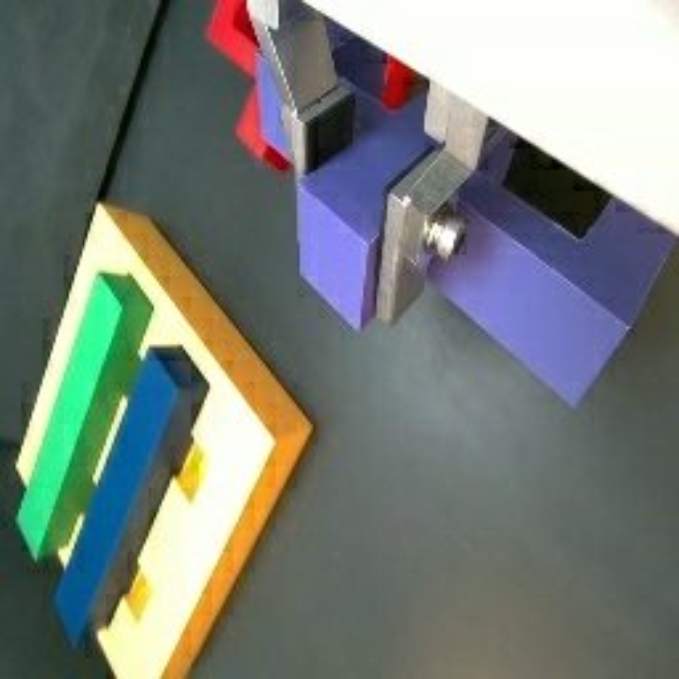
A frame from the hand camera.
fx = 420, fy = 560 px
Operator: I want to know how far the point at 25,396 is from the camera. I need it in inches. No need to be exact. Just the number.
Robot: 19
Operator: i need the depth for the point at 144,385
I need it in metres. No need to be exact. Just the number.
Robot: 0.29
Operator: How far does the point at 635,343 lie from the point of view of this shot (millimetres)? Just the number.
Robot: 225
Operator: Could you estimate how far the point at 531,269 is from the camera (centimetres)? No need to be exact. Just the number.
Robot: 13
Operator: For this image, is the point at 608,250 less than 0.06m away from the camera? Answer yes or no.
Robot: No.
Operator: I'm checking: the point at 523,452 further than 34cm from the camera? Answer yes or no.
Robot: No.
